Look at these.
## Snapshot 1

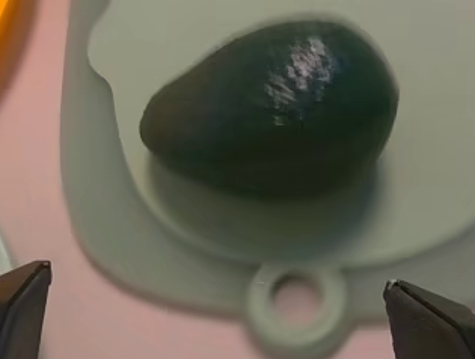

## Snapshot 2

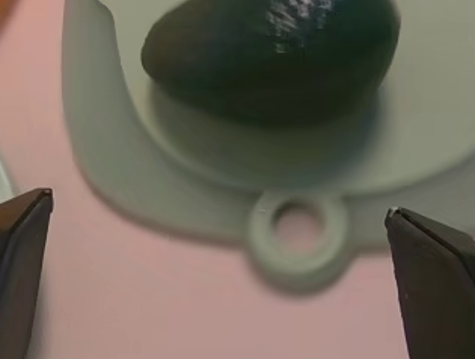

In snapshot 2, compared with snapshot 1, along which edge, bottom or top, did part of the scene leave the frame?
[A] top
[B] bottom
A
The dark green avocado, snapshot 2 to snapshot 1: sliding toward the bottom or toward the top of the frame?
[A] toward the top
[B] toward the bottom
B
